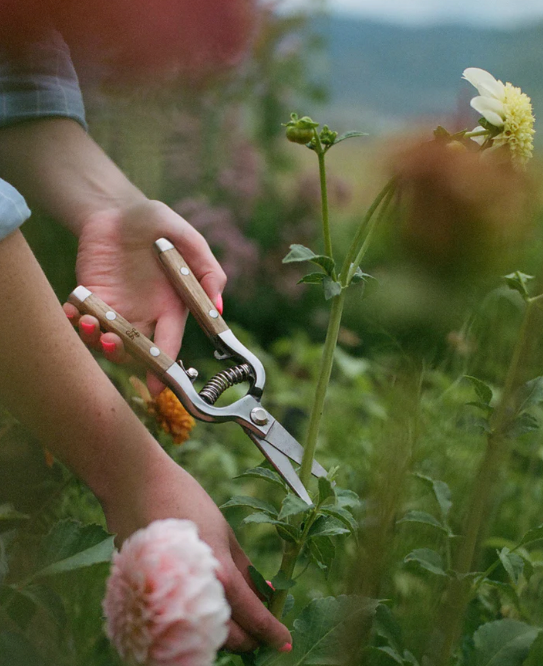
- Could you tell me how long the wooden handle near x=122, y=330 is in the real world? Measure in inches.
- About 2.9 in.
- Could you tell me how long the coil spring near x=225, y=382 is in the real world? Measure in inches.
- About 1.3 in.
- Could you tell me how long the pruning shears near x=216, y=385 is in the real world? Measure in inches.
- About 7.1 in.
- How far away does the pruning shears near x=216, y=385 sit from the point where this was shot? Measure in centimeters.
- Its depth is about 63.9 cm.
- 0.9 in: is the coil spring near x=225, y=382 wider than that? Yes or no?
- No.
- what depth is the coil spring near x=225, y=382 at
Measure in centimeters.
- Looks like 64.8 cm.
